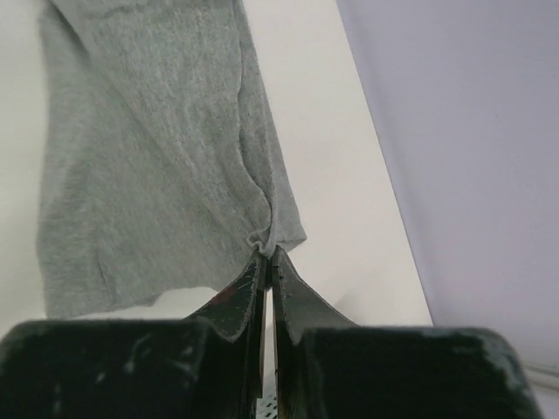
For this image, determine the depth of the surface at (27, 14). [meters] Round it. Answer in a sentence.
The surface at (27, 14) is at a depth of 0.27 m.

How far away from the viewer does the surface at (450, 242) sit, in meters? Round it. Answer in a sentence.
The distance from the camera to the surface at (450, 242) is 0.56 m.

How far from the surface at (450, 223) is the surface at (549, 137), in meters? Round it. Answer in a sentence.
The distance of the surface at (549, 137) from the surface at (450, 223) is about 0.18 m.

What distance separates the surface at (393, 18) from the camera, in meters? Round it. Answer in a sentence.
Measured from the camera, the surface at (393, 18) is 0.49 m away.

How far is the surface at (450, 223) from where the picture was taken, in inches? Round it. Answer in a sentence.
From where the picture was taken, the surface at (450, 223) is about 21 in away.

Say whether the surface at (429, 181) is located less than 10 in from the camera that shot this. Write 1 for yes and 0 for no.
0

